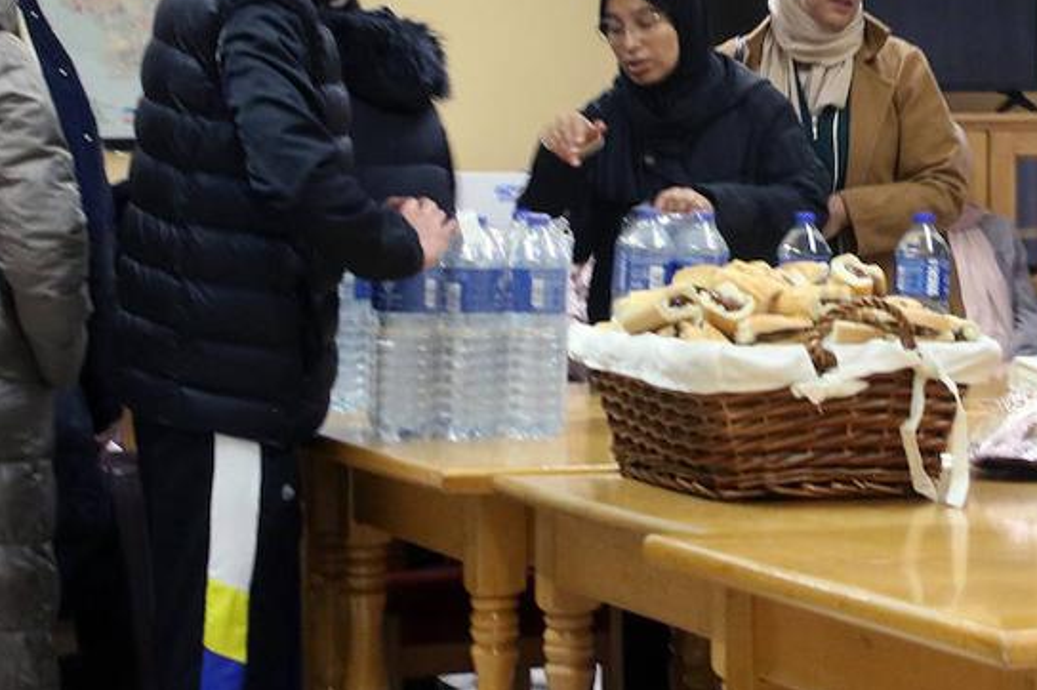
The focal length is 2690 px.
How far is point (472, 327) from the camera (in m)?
3.662
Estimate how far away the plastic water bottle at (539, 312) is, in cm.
368.0
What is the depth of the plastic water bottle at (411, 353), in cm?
368.4
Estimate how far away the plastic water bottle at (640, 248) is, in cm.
421.5
